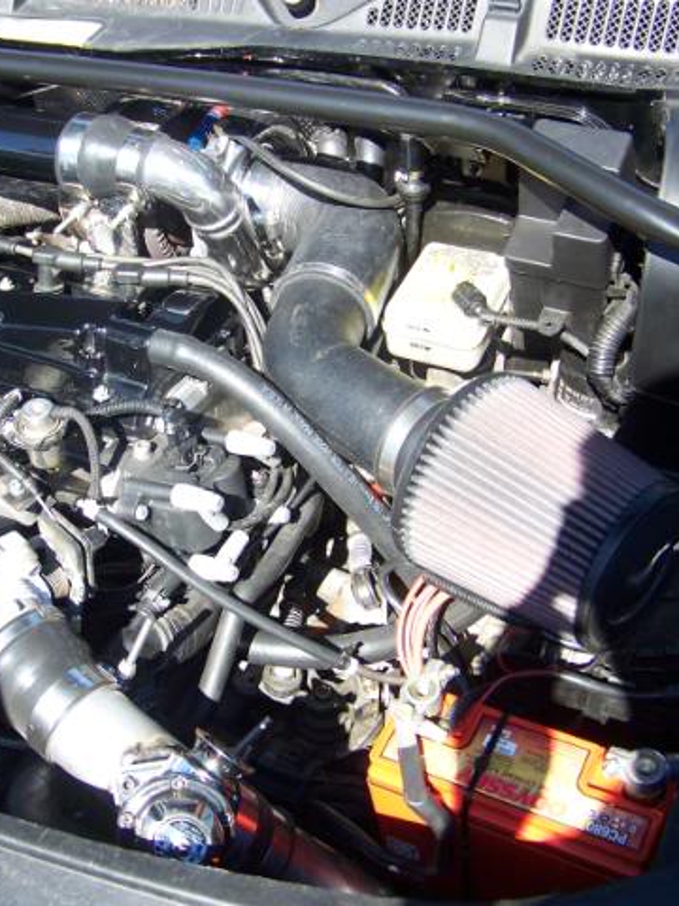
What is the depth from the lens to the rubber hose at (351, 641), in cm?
98.9
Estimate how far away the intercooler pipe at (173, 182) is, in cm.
120.0
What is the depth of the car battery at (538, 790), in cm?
87.9
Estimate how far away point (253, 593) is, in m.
1.054
